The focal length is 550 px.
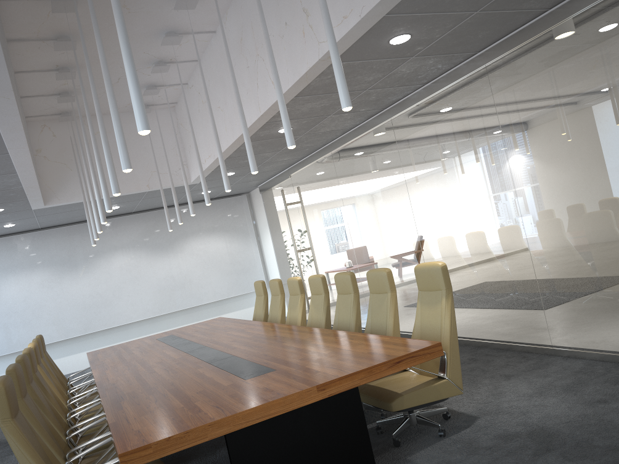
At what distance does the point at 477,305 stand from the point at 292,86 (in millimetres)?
3674

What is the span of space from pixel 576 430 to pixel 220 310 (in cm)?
1053

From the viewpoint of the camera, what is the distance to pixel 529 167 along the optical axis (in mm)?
5909

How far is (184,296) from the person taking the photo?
13.2 m

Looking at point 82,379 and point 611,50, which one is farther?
point 82,379

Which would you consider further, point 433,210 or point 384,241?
point 384,241

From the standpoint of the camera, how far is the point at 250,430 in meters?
3.58

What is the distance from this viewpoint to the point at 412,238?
811 cm

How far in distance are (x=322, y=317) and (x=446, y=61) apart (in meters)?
3.41

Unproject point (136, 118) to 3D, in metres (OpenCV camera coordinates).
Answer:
(-0.97, -0.64, 3.06)

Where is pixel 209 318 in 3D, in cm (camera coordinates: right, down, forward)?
(-248, 216, 1361)

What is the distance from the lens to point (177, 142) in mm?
8195

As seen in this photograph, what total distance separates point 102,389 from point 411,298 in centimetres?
479

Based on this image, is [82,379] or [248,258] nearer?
[82,379]

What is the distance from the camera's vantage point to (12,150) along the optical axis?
582 centimetres

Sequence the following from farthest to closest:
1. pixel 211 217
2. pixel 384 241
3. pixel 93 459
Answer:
pixel 211 217 > pixel 384 241 > pixel 93 459

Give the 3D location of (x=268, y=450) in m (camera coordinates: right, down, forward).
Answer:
(-0.27, 1.44, 3.62)

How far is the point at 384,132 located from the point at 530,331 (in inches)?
140

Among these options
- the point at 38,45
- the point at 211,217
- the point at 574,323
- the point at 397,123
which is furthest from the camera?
the point at 211,217

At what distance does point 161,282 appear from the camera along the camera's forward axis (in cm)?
1304

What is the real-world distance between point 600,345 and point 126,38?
519cm

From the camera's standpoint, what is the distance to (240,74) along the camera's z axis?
7056 millimetres

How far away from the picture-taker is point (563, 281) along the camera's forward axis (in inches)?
228
